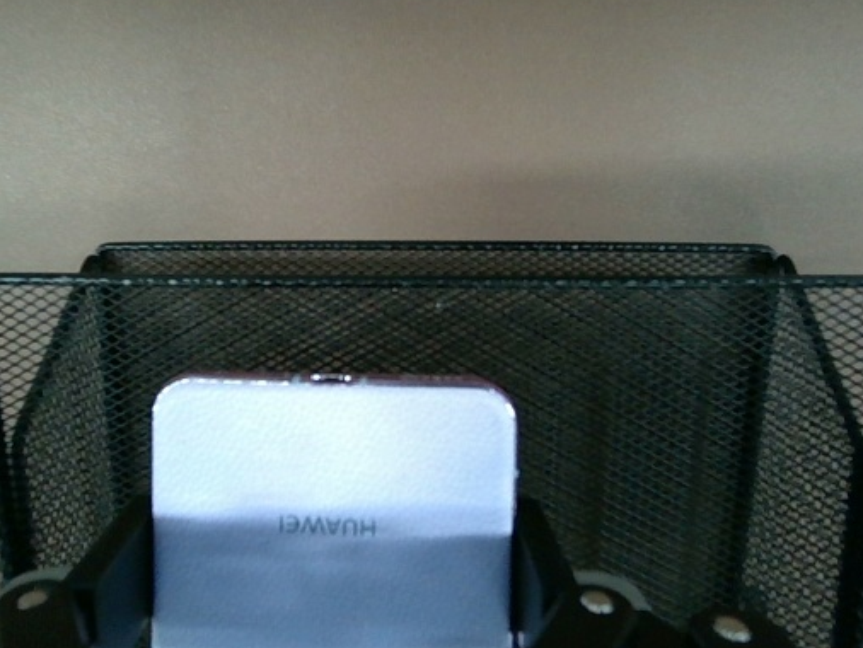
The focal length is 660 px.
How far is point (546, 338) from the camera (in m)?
0.240
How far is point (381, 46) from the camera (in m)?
0.228
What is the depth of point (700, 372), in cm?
24.0
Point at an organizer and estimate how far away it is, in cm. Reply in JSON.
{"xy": [718, 405], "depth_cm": 24.2}
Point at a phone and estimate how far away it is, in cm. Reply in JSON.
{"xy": [333, 509], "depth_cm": 13.5}
